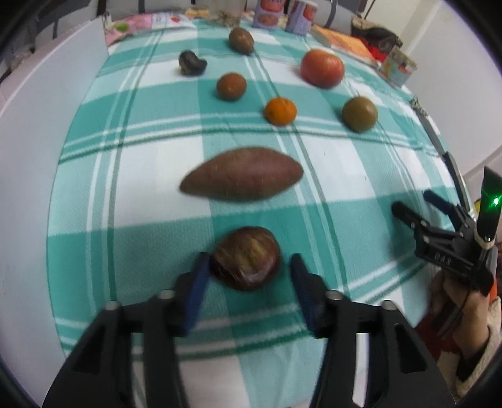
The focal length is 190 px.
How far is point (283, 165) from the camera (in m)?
0.13
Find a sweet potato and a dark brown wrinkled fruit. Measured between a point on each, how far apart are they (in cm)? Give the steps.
Sweet potato: at (241, 174), depth ≈ 12.1 cm
Dark brown wrinkled fruit: at (246, 257), depth ≈ 10.9 cm
Gap across the image ≈ 4.9 cm
Depth gap = 12.1 − 10.9 = 1.2 cm
Total distance = √(gap across the image² + depth gap²) = √(4.9² + 1.2²) = 5.0 cm
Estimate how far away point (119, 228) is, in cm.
12.0
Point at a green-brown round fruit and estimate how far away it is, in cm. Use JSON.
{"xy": [359, 114], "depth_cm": 18.6}
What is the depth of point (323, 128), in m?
0.20
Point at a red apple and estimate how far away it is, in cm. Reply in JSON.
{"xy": [322, 68], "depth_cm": 20.4}
